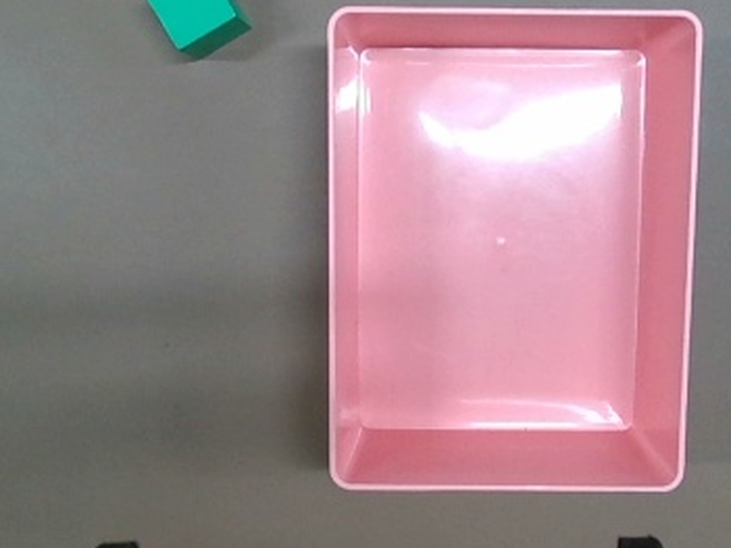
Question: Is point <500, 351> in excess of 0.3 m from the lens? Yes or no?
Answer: yes

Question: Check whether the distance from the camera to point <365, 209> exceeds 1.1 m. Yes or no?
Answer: no

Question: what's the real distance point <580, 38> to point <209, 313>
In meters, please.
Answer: 0.356

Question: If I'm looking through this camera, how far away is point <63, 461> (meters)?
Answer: 0.686

